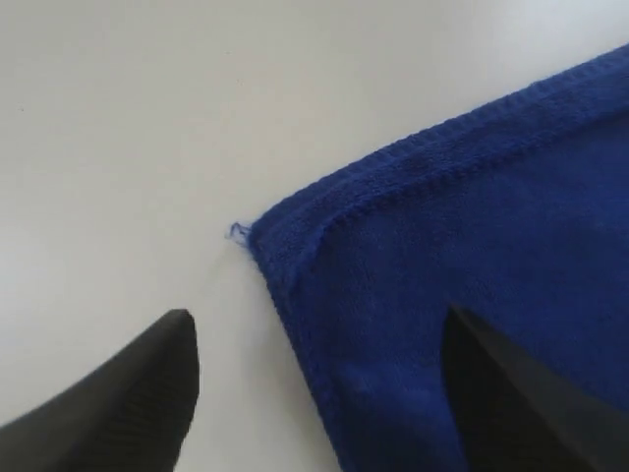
> Image-frame direction for moving the stitched hem at (477, 142) into line with the gripper: left or right?
Left.
> Toward the stitched hem at (477, 142), how far does the blue towel at (492, 211) need to go in each camera direction: left/right, up/down, forward/back?
2 millimetres left / 23 millimetres up / 7 millimetres forward.
